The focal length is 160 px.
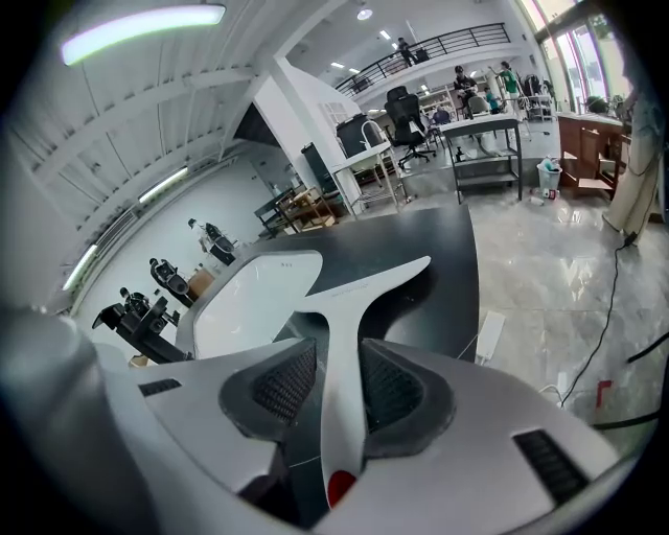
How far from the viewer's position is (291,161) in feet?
8.480

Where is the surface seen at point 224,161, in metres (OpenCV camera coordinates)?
(-3.109, -2.830, 3.417)

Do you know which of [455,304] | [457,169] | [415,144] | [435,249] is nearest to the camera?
[455,304]

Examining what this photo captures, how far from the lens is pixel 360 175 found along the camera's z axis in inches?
93.46

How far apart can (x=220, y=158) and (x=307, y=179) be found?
270.7 cm

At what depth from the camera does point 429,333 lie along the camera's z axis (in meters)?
0.099

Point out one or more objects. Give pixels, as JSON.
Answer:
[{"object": "white squeegee", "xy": [350, 299]}]

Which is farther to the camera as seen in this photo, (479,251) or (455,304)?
(479,251)

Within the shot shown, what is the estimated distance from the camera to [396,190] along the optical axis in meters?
2.043

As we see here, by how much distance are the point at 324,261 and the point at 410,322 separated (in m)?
0.163

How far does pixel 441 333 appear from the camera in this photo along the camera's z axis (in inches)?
3.70

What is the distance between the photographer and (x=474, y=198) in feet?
4.427

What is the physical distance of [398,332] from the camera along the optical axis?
11.1 cm

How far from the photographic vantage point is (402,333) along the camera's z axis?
0.358 ft

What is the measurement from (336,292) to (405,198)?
2286mm

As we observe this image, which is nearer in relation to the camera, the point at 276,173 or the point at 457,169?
the point at 457,169

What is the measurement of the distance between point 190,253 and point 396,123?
17.237ft

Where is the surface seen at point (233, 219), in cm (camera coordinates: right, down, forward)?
(-297.4, -125.4, 405.7)
